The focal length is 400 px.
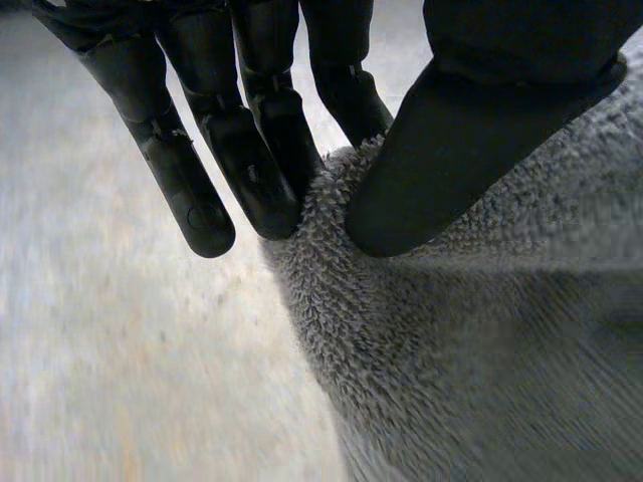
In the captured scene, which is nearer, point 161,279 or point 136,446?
point 136,446

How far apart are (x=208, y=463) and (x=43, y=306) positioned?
374 millimetres

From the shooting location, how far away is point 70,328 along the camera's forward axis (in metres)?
0.611

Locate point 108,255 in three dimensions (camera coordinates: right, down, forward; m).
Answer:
(-0.368, 0.019, 0.673)

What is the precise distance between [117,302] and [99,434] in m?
0.195

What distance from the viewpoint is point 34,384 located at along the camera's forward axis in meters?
0.570

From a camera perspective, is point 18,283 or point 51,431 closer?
point 51,431

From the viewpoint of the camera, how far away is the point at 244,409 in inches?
21.51

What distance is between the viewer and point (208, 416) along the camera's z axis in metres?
0.541

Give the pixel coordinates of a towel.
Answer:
(482, 332)

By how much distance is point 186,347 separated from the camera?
0.591m

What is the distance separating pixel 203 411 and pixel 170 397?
2.10 inches

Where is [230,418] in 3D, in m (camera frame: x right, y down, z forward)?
(-0.126, 0.240, 0.541)

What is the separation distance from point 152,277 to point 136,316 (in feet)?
0.224

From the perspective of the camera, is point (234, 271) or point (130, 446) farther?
point (234, 271)

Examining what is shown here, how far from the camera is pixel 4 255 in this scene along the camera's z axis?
0.682 metres

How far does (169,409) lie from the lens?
1.790 ft

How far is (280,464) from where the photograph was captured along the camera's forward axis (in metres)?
0.514
